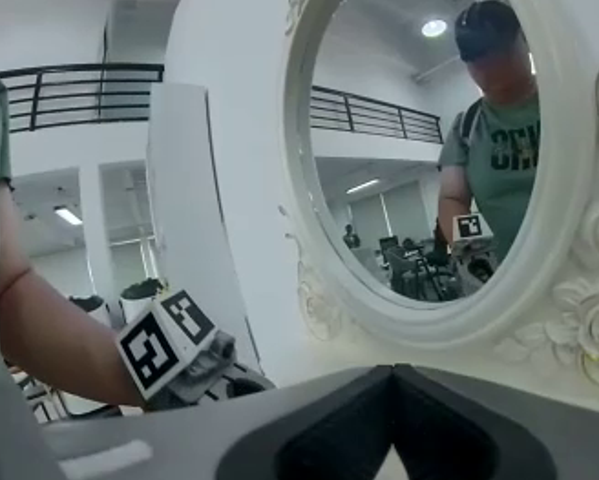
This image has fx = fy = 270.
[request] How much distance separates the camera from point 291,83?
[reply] 53.2 centimetres
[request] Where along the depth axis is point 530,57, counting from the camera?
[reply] 16.1 centimetres
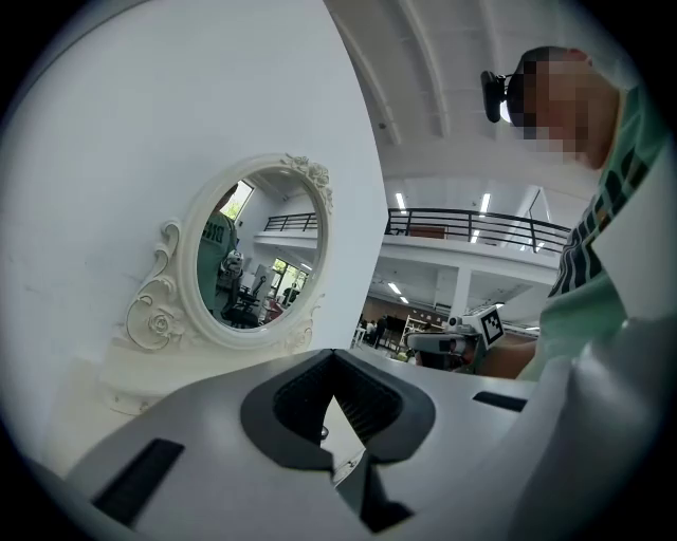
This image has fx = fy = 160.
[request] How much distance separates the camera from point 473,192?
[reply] 388.1 centimetres
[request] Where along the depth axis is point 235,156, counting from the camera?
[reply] 33.0 centimetres
